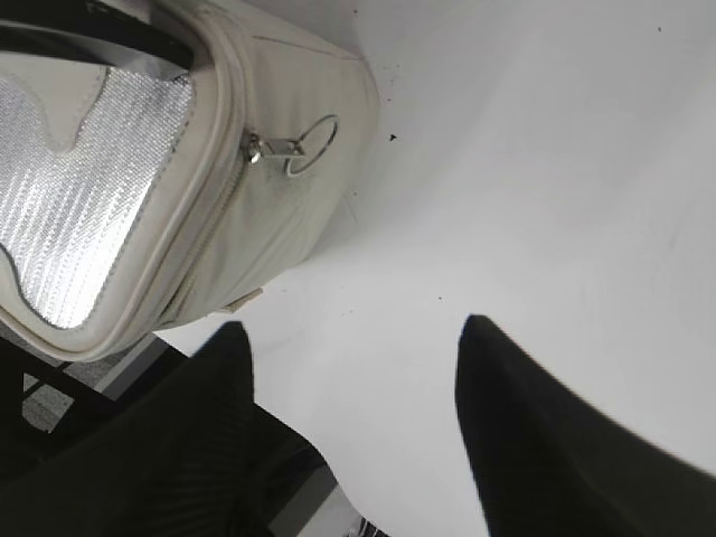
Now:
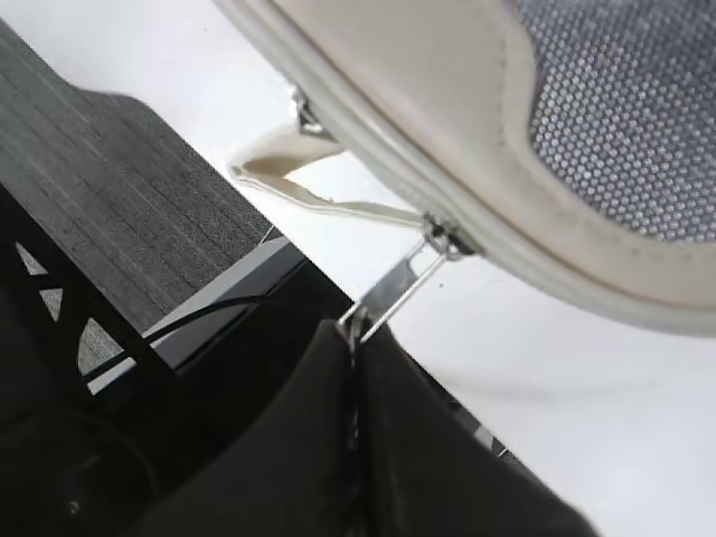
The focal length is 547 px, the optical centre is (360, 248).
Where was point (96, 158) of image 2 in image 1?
hidden
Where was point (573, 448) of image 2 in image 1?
[278, 388]
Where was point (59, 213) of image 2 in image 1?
hidden
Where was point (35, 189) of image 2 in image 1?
hidden
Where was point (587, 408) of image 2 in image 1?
[278, 360]
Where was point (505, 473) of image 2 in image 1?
on the gripper
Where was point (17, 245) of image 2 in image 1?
out of view
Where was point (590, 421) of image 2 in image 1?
[281, 368]
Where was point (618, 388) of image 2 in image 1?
[288, 343]
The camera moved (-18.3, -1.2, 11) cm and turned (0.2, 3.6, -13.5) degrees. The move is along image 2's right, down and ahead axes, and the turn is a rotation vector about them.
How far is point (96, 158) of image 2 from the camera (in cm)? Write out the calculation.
Same point in image 1: hidden, so can't triangulate
Estimated depth ≈ 111.5 cm
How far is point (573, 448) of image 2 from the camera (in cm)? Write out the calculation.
Same point in image 1: (278, 388)
Lens distortion: small
Without the rotation = (278, 388) rotated by (-0.2, -3.6, 13.5) degrees = (211, 364)
Shift in x = 211 − 573 = -362 px
Pixels from centre = 211 − 360 = -149 px
Depth = (focal length × move right − pixels from centre × move ahead) / shift = (547 × (-18.3) − (-149) × 11) / (-362) = (-10010.1 − (-1639)) / (-362) = -8371.1 / (-362) = 23.1 cm
